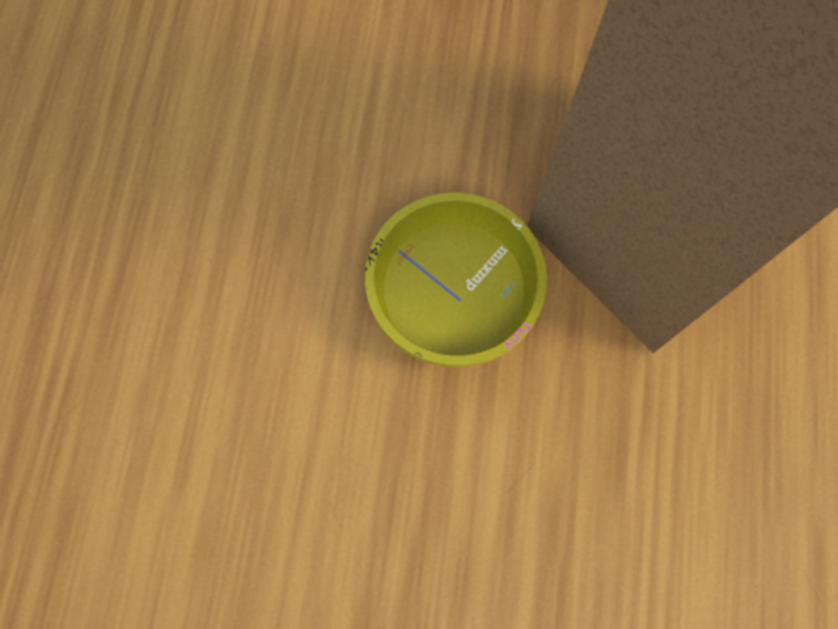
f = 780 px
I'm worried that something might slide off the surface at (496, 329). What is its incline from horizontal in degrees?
0°
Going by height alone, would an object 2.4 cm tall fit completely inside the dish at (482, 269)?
no
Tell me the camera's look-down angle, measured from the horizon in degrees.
74°
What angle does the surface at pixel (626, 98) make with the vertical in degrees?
0°
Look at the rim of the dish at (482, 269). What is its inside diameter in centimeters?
5.6 cm
